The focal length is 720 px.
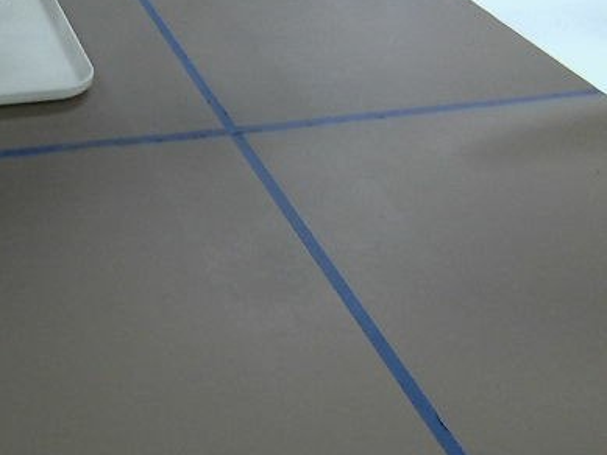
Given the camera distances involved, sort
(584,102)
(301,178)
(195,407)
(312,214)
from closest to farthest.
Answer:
(195,407), (312,214), (301,178), (584,102)

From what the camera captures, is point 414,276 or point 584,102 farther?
point 584,102

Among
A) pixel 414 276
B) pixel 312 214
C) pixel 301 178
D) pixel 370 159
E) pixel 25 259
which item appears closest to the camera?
pixel 25 259

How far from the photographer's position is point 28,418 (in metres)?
0.344

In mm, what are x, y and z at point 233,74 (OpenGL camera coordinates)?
(-65, 141, -671)

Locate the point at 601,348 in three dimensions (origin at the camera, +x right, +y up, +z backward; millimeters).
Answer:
(183, -75, -458)

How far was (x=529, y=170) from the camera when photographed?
61.6 centimetres

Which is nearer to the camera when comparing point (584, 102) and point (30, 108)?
point (30, 108)

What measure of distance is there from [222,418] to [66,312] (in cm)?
11.4

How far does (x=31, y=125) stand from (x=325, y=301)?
277mm

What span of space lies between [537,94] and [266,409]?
19.34 inches

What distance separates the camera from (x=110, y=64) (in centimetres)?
65.1

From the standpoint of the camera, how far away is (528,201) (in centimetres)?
57.9

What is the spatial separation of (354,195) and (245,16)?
0.324 m

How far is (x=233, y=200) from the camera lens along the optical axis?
518 millimetres

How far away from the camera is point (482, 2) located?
123.6cm

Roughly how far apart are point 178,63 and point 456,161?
0.879 ft

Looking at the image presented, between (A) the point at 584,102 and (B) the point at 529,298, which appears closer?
(B) the point at 529,298

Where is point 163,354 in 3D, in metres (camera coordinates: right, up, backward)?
(-0.078, -0.071, -0.392)

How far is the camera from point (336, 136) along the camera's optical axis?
61.4cm

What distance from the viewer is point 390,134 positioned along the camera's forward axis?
2.067ft

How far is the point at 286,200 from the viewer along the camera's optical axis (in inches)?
20.81

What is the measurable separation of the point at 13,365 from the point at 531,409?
284 millimetres
